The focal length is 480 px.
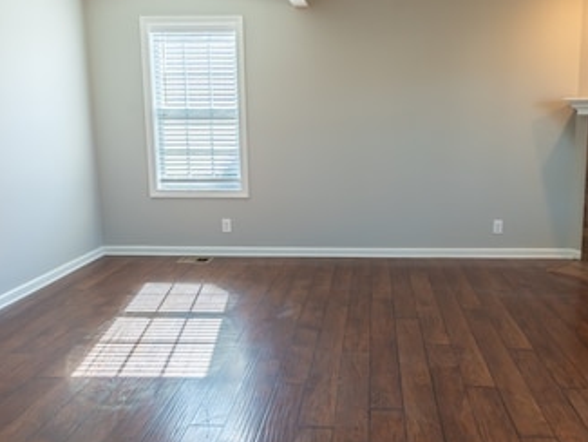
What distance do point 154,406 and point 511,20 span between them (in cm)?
401

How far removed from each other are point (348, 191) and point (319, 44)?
4.55ft

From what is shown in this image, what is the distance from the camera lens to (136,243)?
16.4 ft

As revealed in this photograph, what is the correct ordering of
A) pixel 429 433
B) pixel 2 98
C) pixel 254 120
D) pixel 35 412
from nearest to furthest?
pixel 429 433 → pixel 35 412 → pixel 2 98 → pixel 254 120

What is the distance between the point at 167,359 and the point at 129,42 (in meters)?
3.06

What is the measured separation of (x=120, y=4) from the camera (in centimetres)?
454

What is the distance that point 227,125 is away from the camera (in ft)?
15.2

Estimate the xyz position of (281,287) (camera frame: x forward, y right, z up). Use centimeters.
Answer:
(393, -6, -51)

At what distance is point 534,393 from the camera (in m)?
2.27

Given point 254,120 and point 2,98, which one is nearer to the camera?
point 2,98

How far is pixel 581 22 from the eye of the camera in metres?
3.82

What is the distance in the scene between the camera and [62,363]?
298 cm

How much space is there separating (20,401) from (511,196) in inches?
152

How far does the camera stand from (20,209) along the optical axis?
13.1ft

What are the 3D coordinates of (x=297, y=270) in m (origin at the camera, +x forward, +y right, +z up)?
(4.31, 0.08, -0.42)

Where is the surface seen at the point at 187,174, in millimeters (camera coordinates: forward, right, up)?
(4818, -969, 470)

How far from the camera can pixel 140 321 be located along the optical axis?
3.46 metres

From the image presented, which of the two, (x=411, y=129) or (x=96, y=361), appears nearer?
(x=96, y=361)

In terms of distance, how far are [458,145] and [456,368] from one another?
237cm

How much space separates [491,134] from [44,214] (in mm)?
3883

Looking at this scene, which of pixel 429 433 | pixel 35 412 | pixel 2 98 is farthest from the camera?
pixel 2 98

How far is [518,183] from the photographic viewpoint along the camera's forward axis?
4.21 metres
